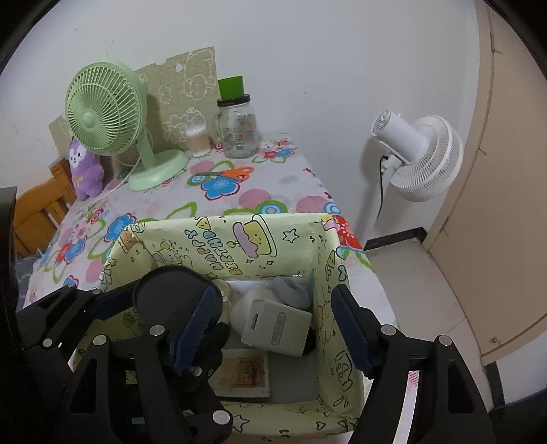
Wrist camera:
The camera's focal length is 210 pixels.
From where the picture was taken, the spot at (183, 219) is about 17 centimetres away.
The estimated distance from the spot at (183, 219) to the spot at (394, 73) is 73 centimetres.
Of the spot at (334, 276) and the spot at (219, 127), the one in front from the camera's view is the spot at (334, 276).
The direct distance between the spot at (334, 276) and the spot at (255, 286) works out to 10 centimetres.
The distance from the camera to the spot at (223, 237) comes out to 18 centimetres.
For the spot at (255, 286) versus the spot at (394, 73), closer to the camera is the spot at (255, 286).
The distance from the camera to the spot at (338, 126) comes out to 57 centimetres.
